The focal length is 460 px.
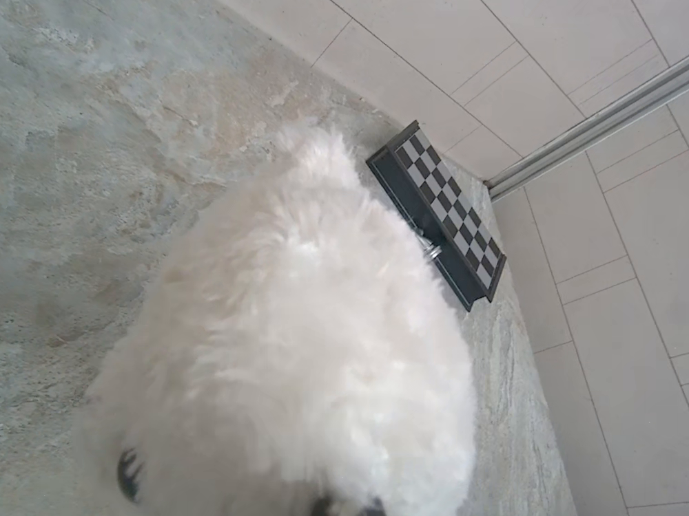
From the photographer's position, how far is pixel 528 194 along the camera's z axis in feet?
2.938

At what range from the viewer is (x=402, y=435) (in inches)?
3.90

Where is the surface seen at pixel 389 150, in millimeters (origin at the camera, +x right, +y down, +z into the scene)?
(58, -131, 605)

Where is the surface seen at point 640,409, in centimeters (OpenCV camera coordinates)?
(43.9, 21.1, 68.2)

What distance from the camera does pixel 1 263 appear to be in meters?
0.288

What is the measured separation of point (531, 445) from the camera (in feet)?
2.098

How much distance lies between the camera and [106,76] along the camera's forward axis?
15.49 inches

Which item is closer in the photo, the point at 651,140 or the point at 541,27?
the point at 541,27

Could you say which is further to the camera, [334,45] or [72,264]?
[334,45]

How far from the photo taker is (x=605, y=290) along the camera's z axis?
753mm

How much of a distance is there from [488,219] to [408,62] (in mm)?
306

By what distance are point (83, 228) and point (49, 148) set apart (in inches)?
2.44

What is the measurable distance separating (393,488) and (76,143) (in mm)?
358

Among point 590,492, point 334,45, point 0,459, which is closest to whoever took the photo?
point 0,459

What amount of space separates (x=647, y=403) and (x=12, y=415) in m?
0.769

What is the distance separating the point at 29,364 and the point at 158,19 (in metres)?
0.337

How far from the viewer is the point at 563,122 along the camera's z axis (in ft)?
2.679

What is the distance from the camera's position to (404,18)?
615 millimetres

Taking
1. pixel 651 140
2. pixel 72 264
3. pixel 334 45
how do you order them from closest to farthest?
pixel 72 264, pixel 334 45, pixel 651 140

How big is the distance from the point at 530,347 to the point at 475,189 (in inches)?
10.92

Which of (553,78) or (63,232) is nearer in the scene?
(63,232)

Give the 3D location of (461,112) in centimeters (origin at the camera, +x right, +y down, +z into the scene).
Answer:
(19.5, -22.8, 77.4)

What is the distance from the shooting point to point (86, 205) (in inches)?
13.32
